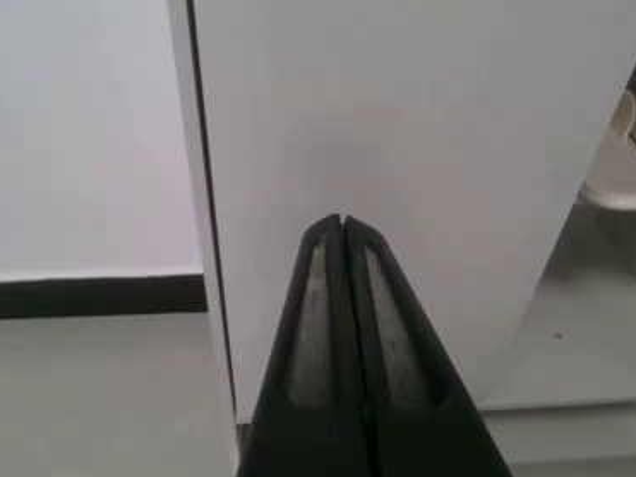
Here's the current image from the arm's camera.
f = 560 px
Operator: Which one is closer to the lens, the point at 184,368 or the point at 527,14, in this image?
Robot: The point at 527,14.
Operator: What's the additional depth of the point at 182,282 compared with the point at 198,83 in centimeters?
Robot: About 48.7 centimetres.
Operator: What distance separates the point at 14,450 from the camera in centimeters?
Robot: About 65.5 centimetres.
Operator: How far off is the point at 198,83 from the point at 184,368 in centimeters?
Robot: About 53.9 centimetres.
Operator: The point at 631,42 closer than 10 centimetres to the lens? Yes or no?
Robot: No.
